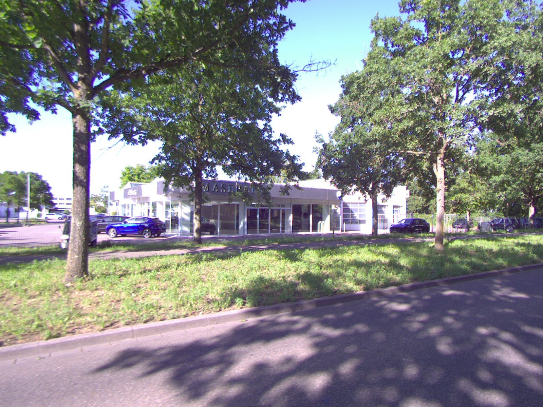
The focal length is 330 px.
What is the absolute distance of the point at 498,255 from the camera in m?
10.3

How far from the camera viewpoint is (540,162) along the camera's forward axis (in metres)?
20.3

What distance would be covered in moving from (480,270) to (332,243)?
5.57 m

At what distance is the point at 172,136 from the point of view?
1472cm

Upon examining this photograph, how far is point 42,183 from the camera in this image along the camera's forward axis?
59.2 meters

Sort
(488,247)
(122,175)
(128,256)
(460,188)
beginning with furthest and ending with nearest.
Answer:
1. (122,175)
2. (460,188)
3. (488,247)
4. (128,256)

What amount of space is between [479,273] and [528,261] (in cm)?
282

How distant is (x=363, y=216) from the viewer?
140ft

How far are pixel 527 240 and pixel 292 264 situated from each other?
13333mm

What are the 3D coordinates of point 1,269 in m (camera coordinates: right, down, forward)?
(-5.97, 1.40, 7.17)

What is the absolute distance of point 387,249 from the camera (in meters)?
11.7

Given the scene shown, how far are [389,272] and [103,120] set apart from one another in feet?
41.5

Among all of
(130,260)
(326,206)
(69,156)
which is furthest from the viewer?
(326,206)

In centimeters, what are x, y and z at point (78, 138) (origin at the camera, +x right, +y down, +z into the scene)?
(-375, -122, 638)

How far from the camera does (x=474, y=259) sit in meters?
9.24

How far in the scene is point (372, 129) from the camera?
12239 millimetres

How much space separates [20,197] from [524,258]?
6851 cm

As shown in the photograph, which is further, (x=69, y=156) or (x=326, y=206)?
(x=326, y=206)

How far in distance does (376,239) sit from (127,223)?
20.0 m

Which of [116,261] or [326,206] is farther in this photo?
[326,206]

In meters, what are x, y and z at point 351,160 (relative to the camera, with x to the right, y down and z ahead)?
(3.32, -1.73, 14.15)

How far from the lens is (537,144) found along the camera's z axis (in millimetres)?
17800

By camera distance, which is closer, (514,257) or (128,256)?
(128,256)
